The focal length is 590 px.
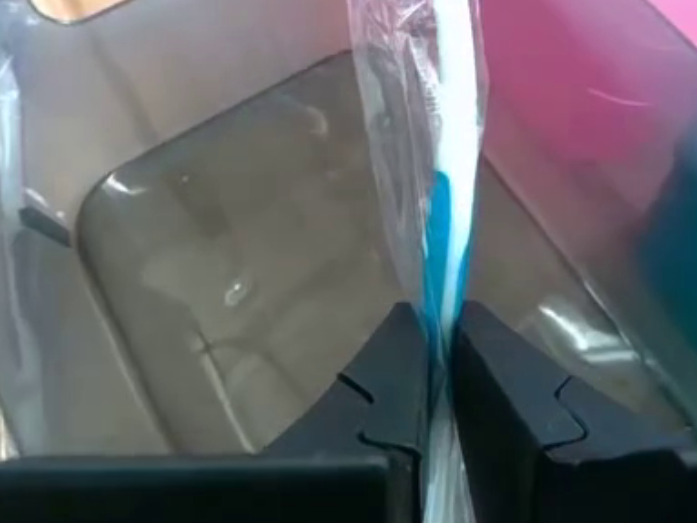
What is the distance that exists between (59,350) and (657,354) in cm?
16.3

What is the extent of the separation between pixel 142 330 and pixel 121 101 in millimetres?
73

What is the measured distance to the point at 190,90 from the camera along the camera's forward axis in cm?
18.9

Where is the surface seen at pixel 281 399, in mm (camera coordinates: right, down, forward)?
(-18, 37, 162)

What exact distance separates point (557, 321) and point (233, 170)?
10.6 centimetres

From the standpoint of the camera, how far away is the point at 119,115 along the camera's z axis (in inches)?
7.38

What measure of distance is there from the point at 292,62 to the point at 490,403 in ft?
0.461

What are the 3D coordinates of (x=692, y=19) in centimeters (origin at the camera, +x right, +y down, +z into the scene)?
(12.0, -8.4, 19.3)

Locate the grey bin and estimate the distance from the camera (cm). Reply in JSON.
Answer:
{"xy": [199, 256], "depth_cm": 17.7}

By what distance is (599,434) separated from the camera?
59 mm

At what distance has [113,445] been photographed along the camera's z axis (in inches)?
6.30

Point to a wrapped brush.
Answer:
[424, 128]

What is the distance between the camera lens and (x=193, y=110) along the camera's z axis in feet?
0.617

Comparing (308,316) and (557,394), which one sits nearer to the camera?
(557,394)

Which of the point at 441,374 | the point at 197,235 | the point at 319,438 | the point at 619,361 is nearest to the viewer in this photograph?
the point at 319,438

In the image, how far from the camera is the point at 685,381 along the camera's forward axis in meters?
0.153

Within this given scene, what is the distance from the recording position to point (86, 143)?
0.609 feet

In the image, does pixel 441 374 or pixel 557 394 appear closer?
pixel 557 394

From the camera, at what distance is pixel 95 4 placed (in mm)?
208
